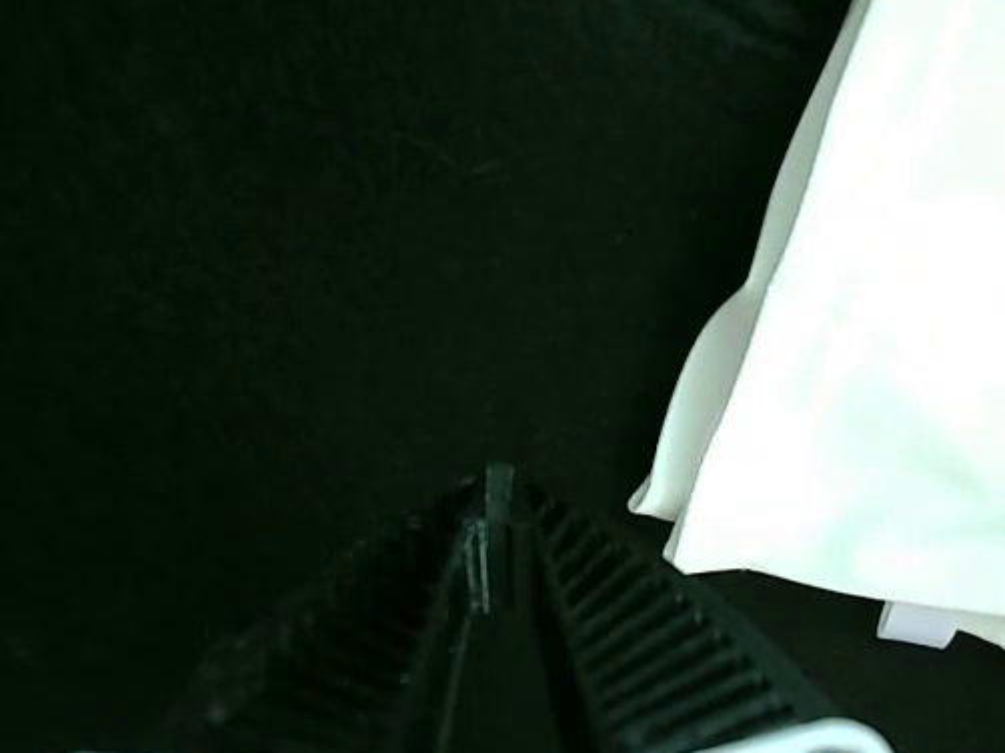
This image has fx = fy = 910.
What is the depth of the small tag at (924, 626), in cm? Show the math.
Actual size ≈ 1.5 cm
Edge pixels: (878, 619), (955, 632)
Apparent size = √((955 − 878)² + (632 − 619)²) = 78 px
Distance from the camera = focal length × actual size ÷ apparent size = 910 × 1.5 ÷ 78 = 17.5 cm
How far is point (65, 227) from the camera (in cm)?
16.6
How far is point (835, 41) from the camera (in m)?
0.158
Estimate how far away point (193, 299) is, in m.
0.169
